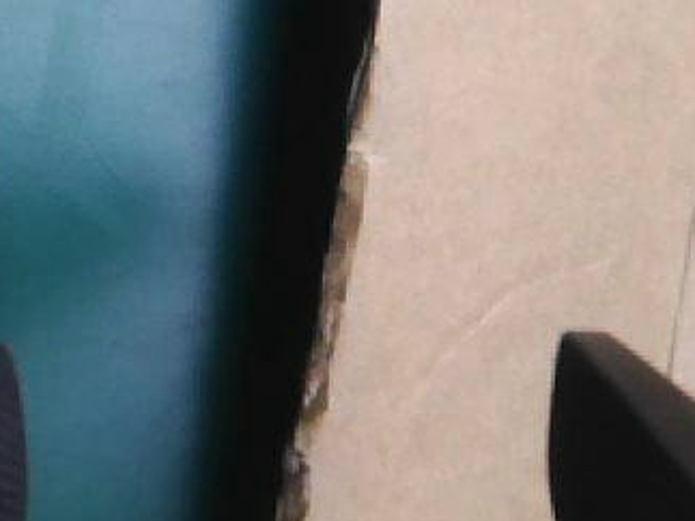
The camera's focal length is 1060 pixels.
pixel 603,425 z-depth	10.7 centimeters.
distance camera to pixel 554,3	20.0 centimeters.
measured depth of pixel 183,39	16.8 centimeters.
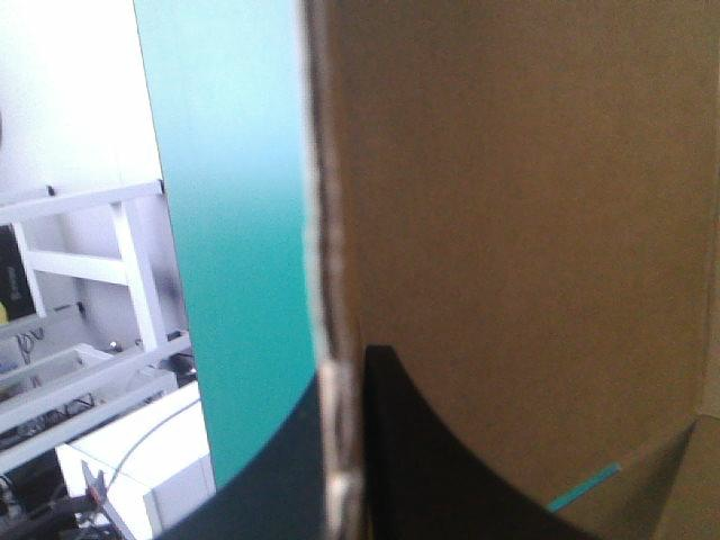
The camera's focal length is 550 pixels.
pixel 316,465 z-depth	7.4 centimeters.
distance camera to pixel 210,181	45.1 centimeters.
measured depth of pixel 257,111	39.7 centimeters.
